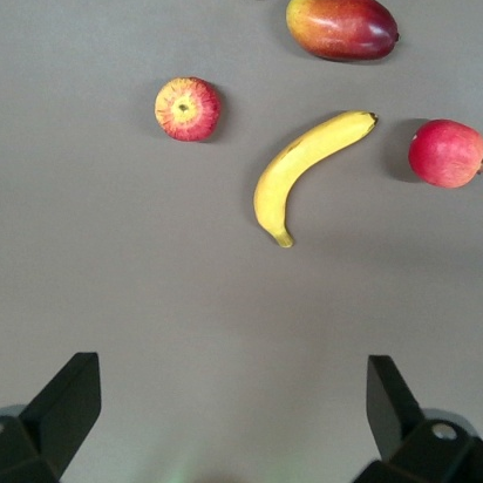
If you push the apple sideways from its left side, as seen from the camera, does it move toward the gripper or away from the gripper?
a. away from the gripper b. toward the gripper

b

If x increases rightward in the image, is the image x of the apple minus the image x of the banana positive or negative?
a. positive b. negative

b

From the camera's view, is it false that the banana is to the left of the gripper?
a. yes b. no

a

